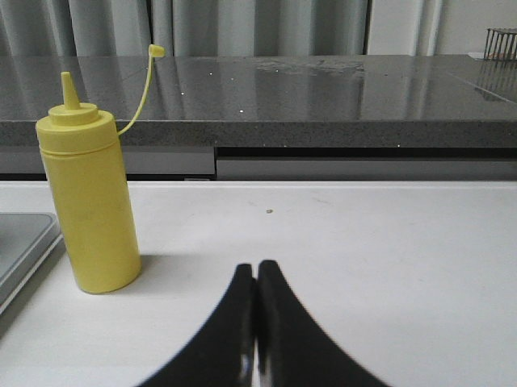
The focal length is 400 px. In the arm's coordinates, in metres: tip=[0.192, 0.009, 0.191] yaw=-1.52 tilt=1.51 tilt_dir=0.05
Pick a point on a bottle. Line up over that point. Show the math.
Bottle: at (77, 136)
Where the gripper would land: below the picture
Offset right in the picture ~ -0.143 m
Offset up in the picture ~ 0.204 m
Picture right, in the arm's axes = (cos(yaw), sin(yaw)) = (cos(-1.52), sin(-1.52)) = (0.051, -0.999)
Picture up, in the arm's axes = (-sin(yaw), cos(yaw)) = (0.999, 0.051)
Move = offset right * picture right + offset up * picture up = -0.143 * (0.051, -0.999) + 0.204 * (0.999, 0.051) = (0.197, 0.153) m
New position = tip + move = (0.192, 0.009) + (0.197, 0.153) = (0.389, 0.162) m
Distance to move = sqrt(0.197**2 + 0.153**2) = 0.249 m
Lined up to begin with (within 0.02 m)? 0.249 >= 0.02, so no
